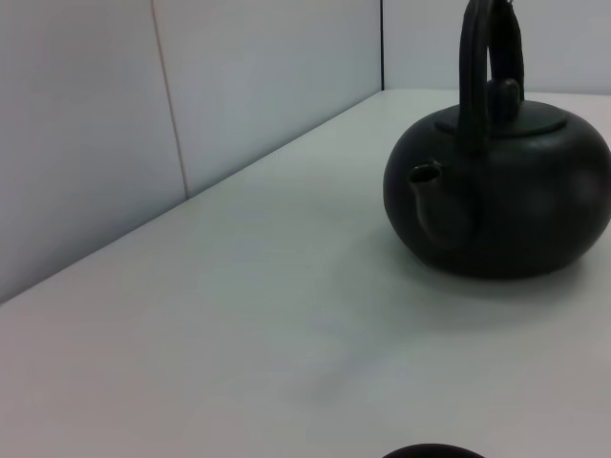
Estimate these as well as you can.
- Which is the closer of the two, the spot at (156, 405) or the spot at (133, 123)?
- The spot at (156, 405).
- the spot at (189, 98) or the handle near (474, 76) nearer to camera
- The handle near (474, 76).
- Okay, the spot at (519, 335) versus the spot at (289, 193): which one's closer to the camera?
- The spot at (519, 335).
